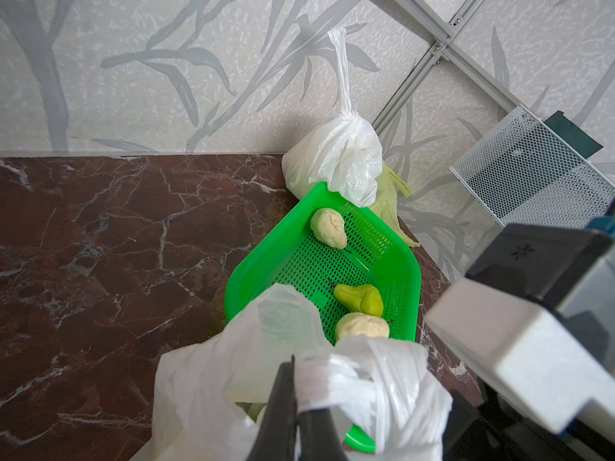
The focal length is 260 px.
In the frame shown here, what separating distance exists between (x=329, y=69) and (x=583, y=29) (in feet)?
1.767

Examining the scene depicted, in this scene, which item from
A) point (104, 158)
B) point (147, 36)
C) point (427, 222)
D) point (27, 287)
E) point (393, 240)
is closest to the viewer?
point (27, 287)

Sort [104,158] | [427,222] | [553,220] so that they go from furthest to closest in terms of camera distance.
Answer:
1. [427,222]
2. [553,220]
3. [104,158]

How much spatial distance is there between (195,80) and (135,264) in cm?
30.4

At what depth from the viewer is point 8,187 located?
0.316 m

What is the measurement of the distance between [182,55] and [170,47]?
0.067 feet

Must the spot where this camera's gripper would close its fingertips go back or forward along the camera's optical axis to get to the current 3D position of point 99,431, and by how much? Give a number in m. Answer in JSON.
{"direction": "forward", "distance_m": 0.151}

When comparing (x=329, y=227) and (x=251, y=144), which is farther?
(x=251, y=144)

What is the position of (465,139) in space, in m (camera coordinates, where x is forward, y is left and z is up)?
(0.745, -0.446, 0.241)

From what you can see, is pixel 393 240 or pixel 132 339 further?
pixel 393 240

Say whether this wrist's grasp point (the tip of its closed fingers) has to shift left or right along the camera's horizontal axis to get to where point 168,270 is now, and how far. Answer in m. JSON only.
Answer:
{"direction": "left", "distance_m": 0.196}

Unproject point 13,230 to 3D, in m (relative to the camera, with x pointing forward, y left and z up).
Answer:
(0.295, 0.351, 0.000)

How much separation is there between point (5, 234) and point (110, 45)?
0.844 ft

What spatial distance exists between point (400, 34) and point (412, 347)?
0.753m

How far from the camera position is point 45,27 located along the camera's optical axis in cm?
29.1

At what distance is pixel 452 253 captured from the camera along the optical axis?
2.698ft

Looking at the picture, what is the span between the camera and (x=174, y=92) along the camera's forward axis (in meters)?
0.434

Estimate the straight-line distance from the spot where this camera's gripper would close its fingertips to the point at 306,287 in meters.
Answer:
0.378

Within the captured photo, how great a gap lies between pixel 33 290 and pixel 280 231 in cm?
29.2

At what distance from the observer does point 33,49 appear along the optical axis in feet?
0.977

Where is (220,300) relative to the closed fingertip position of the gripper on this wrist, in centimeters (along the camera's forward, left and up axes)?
(28.5, 12.7, -4.8)

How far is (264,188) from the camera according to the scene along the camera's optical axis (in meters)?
0.570

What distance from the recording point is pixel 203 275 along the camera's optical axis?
0.388 m

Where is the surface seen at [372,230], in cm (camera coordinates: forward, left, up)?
(56.6, -13.9, 0.0)

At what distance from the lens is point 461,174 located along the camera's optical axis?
0.665 metres

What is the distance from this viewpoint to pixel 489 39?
66.9cm
